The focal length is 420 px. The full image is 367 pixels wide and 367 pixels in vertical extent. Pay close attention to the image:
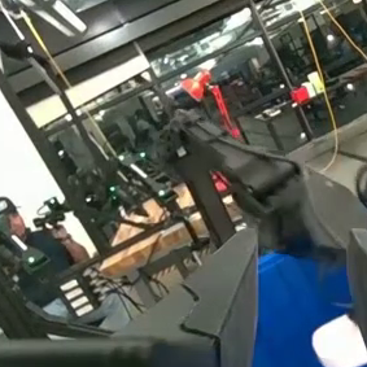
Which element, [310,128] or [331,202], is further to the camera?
[310,128]

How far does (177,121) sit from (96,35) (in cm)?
513.2

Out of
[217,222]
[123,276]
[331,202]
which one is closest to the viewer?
[331,202]

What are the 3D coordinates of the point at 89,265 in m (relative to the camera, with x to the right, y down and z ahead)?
(-0.409, 0.365, 2.028)

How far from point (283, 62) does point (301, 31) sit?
426mm

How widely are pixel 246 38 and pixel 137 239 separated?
380.3cm

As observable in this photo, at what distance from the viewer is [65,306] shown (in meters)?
1.98

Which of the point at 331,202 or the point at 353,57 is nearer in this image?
the point at 331,202

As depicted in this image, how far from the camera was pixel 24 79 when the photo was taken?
5.06 metres

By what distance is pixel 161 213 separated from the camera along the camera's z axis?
6.967 feet

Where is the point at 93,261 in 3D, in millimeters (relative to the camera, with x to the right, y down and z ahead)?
(-388, 349, 2033)

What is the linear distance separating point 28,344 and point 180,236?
179.5 cm

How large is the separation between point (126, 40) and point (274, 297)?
5.15 m

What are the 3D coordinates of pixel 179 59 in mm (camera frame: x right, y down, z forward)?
(-30, -1541, 5312)

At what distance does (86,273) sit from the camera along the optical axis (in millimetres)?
1986

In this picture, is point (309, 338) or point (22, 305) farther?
point (22, 305)

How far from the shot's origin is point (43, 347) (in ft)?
0.12

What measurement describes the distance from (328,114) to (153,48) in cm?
230.2

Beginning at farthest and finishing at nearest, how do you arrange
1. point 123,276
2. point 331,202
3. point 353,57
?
point 353,57 > point 123,276 > point 331,202

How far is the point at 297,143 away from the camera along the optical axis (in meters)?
5.03

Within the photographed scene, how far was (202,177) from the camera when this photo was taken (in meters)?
0.70

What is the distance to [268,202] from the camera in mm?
444

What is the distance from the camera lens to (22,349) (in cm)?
3.8
